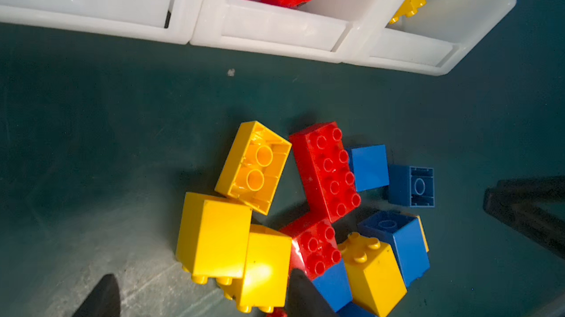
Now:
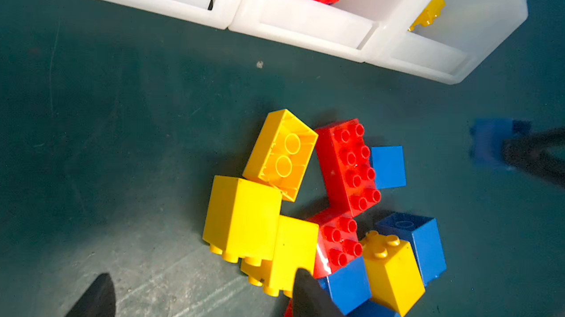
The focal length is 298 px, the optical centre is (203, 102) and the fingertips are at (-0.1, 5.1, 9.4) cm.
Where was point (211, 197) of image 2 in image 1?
[182, 215]
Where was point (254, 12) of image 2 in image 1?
[214, 26]
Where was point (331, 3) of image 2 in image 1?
[302, 4]
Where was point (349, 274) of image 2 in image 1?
[328, 280]
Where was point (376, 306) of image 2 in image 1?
[357, 308]
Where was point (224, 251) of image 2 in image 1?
[192, 273]
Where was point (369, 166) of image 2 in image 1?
[348, 169]
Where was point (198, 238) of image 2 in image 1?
[171, 255]
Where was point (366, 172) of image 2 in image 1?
[344, 177]
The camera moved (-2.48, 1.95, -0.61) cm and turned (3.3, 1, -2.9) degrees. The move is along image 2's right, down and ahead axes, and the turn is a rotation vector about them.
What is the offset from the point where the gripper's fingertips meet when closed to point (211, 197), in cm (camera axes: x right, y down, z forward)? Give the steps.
Same point in image 1: (182, 215)
Lens distortion: small
With the camera's turn undone = (182, 215) rotated by (-3.3, -1, 2.9) degrees = (170, 234)
Disparity in x = 170 - 211 = -41 px
Pixels from centre = 170 - 203 = -33 px
Depth = (focal length * move right - pixels from centre * move ahead) / disparity = (298 * (-2.48) - (-33) * (-0.61)) / (-41) = (-739.04 - 20.13) / (-41) = -759.17 / (-41) = 18.5 cm
Right of the camera ≈ 0.5 cm
Down from the camera ≈ 5.5 cm
Offset = (right, down, depth) - fingertips = (0.5, 5.5, 18.5) - (-0.1, 5.1, 9.4) = (0.6, 0.4, 9.1) cm
Between the fingers? no
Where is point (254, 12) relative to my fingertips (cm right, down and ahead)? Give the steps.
Same point in image 1: (214, 26)
Lens distortion: small
With the camera's turn undone = (214, 26) rotated by (-3.3, -1, 2.9) degrees = (212, 45)
Disparity in x = 212 - 254 = -42 px
Pixels from centre = 212 - 203 = 9 px
Depth = (focal length * move right - pixels from centre * move ahead) / disparity = (298 * (-2.48) - 9 * (-0.61)) / (-42) = (-739.04 - (-5.49)) / (-42) = -733.55 / (-42) = 17.5 cm
Right of the camera ≈ 3.0 cm
Down from the camera ≈ -5.0 cm
Offset = (right, down, depth) - fingertips = (3.0, -5.0, 17.5) - (-0.1, 5.1, 9.4) = (3.1, -10.1, 8.1) cm
Between the fingers? no
